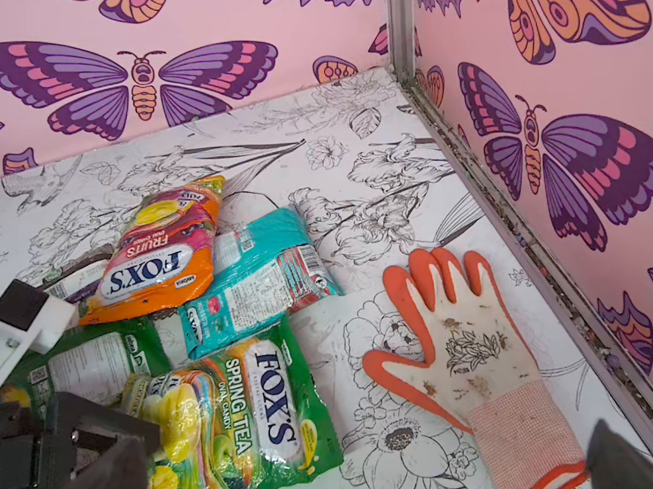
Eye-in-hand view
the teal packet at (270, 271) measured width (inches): 6
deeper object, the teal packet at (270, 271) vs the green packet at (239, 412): teal packet
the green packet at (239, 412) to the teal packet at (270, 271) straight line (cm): 13
